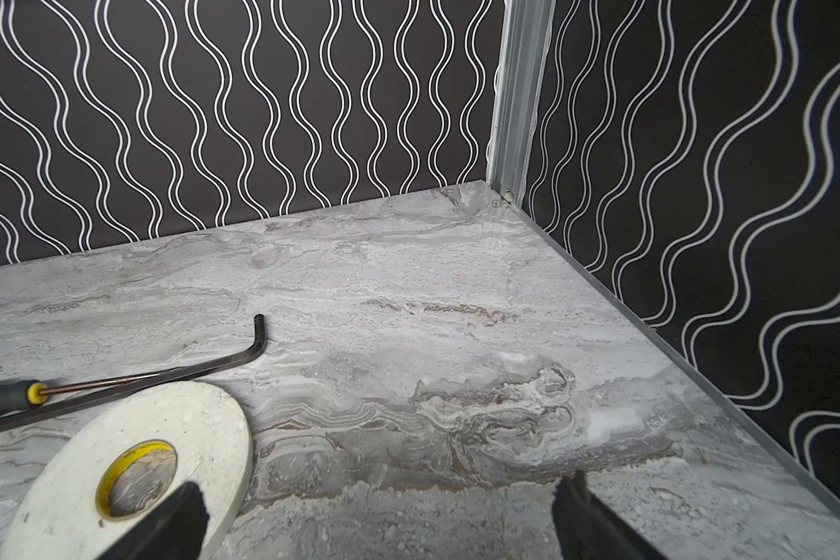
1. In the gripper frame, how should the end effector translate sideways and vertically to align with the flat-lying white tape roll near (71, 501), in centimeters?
16.2 centimeters left / 8.8 centimeters down
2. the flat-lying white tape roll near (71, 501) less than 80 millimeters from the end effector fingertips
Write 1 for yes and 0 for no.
0
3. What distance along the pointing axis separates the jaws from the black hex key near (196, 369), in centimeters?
~14.5 centimeters
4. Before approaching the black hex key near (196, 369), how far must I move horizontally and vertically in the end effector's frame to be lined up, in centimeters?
12.8 centimeters left / 6.9 centimeters down
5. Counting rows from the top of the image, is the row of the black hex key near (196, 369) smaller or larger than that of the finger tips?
smaller
